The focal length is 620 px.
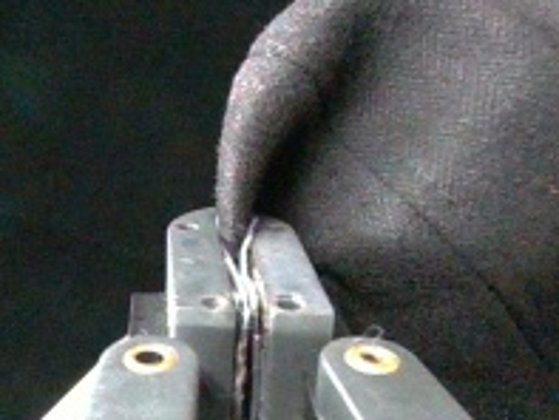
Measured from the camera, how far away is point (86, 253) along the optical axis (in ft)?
4.068

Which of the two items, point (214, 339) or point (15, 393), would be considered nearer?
point (214, 339)

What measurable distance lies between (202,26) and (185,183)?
1.086 ft

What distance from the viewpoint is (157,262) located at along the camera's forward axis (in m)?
1.324

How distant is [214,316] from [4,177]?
117.3cm

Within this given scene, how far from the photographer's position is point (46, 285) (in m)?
1.207

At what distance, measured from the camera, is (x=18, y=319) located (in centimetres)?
118.7

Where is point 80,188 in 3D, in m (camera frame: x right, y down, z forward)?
(-0.405, -0.044, 1.213)

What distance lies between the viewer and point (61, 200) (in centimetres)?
119.6

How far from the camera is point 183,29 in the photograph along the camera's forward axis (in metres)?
1.276

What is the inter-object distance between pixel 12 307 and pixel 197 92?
0.592 m

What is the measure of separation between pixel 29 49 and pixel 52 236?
0.371 metres

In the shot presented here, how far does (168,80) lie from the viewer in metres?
1.275

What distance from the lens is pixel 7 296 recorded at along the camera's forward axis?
1.169 m

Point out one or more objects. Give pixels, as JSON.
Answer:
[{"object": "fabric", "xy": [480, 151]}]

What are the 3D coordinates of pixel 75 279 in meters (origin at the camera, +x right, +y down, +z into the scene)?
(-0.426, 0.145, 1.236)
